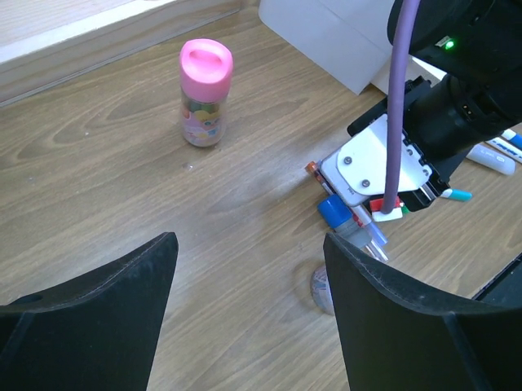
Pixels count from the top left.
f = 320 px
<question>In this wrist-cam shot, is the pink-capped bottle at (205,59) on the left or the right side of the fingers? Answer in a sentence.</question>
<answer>Compared with the jaws, the pink-capped bottle is off to the left.</answer>
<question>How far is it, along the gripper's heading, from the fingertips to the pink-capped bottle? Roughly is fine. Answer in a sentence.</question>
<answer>To be level with the pink-capped bottle, the gripper must still advance 6 inches.</answer>
